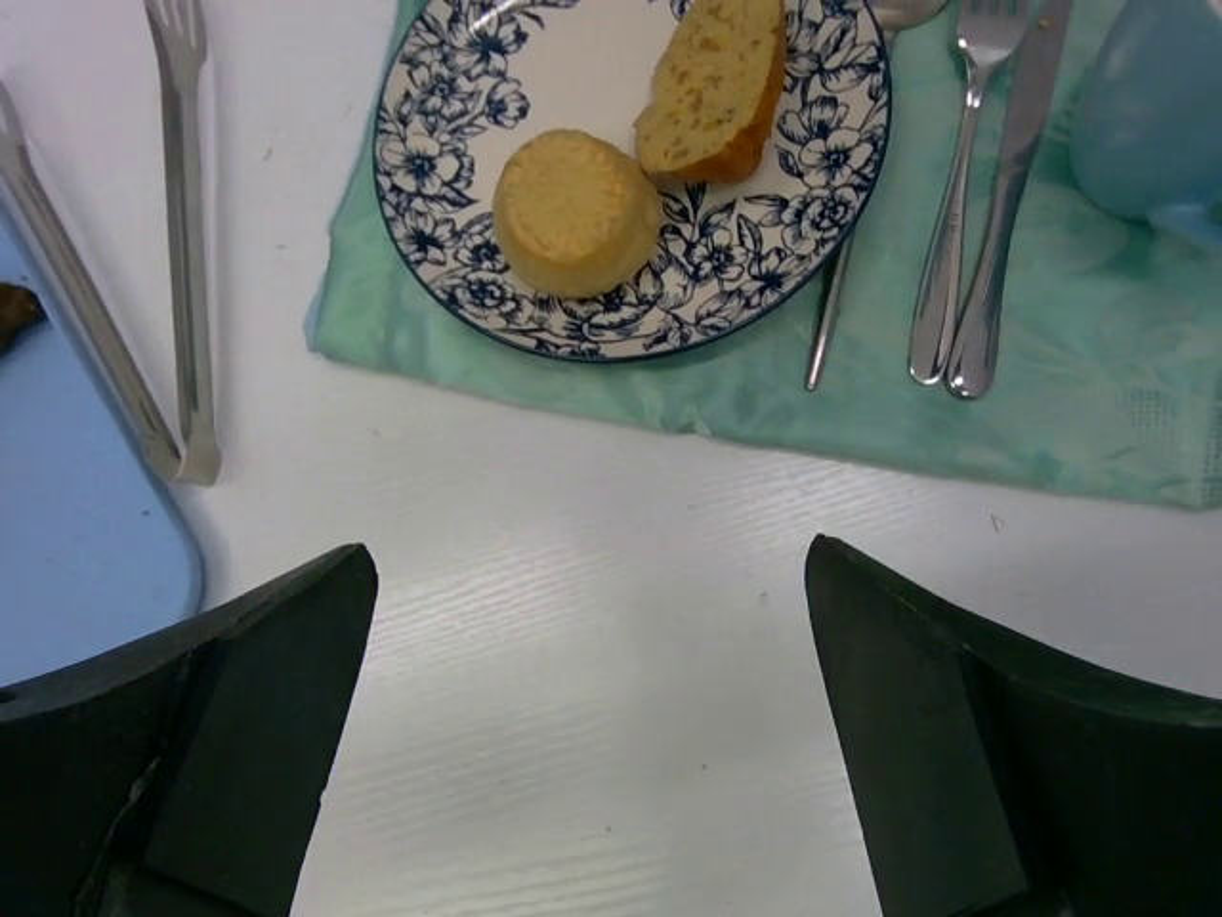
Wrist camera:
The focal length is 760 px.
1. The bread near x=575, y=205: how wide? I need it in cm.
6.4 centimeters
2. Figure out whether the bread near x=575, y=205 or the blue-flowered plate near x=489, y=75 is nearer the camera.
The bread
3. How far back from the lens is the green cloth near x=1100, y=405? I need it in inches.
11.0 inches
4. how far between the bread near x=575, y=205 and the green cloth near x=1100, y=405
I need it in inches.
8.2 inches
